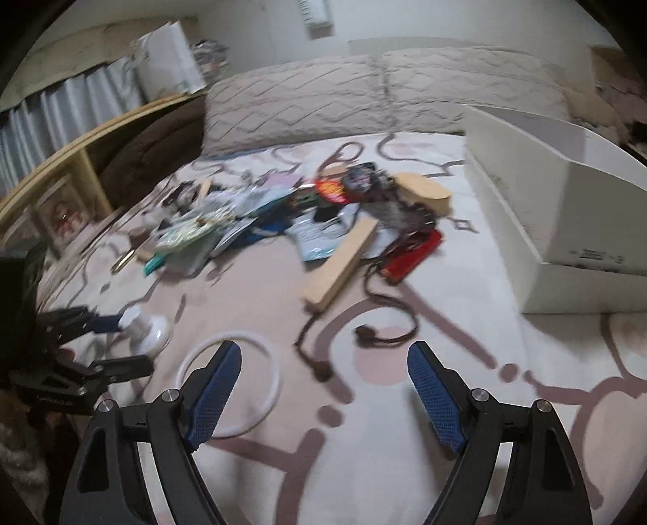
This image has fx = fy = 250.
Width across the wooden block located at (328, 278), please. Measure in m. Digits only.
0.020
